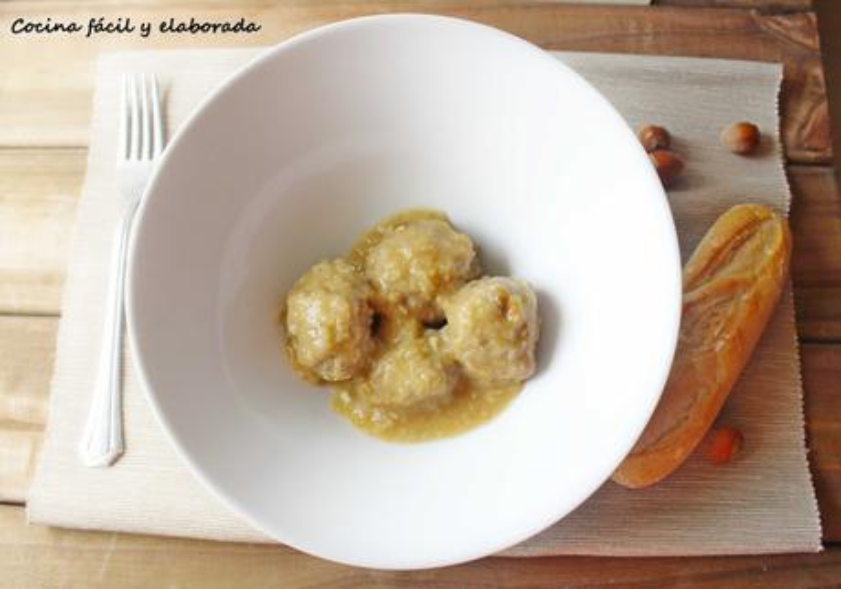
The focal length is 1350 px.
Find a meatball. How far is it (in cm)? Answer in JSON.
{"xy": [330, 322], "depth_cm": 63.0}
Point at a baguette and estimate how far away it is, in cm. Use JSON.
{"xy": [712, 333], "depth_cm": 67.8}
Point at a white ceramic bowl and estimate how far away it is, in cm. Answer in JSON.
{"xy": [337, 185], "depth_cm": 67.7}
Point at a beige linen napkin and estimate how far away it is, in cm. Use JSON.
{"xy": [615, 511], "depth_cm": 67.7}
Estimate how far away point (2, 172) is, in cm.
75.4
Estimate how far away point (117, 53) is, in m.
0.762
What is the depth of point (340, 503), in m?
0.614
